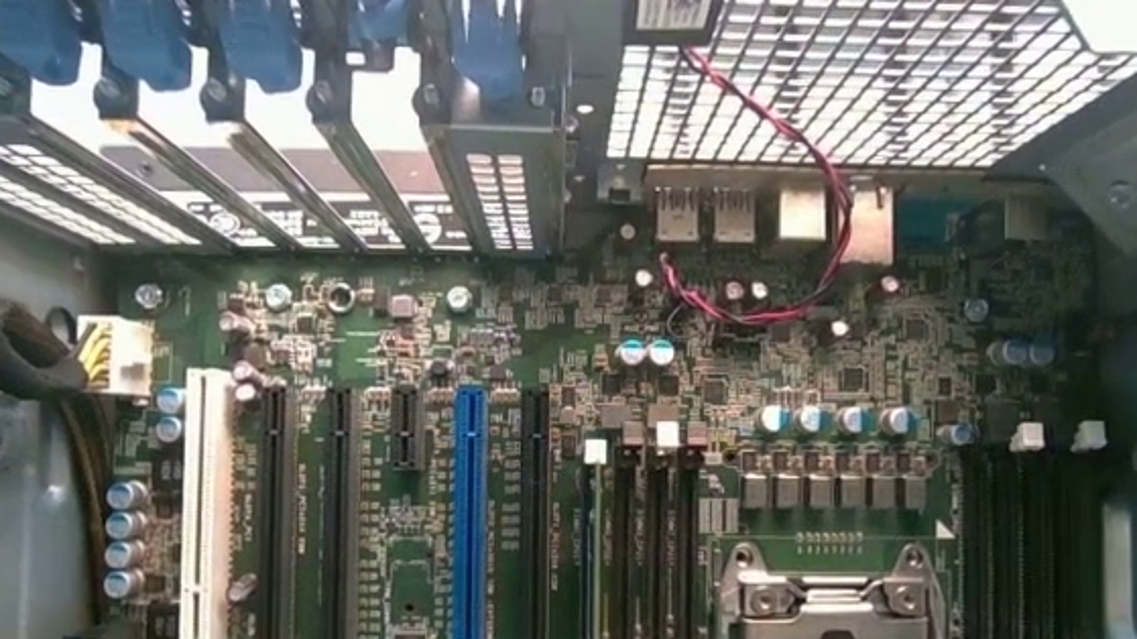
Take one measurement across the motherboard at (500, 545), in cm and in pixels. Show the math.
Actual size: about 28.9 cm
Edge pixels: (111, 567), (1017, 516)
Size in the image = sqrt((1017 - 111)^2 + (567 - 516)^2) = 907 px
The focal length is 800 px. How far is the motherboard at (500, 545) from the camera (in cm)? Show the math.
Distance = focal length * actual size / size in the image = 800 * 28.9 / 907 = 25.5 cm
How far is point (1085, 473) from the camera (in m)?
0.263
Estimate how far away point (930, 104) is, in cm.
18.8
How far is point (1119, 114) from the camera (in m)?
0.187
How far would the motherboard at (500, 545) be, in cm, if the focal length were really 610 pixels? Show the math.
Distance = focal length * actual size / size in the image = 610 * 28.9 / 907 = 19.4 cm
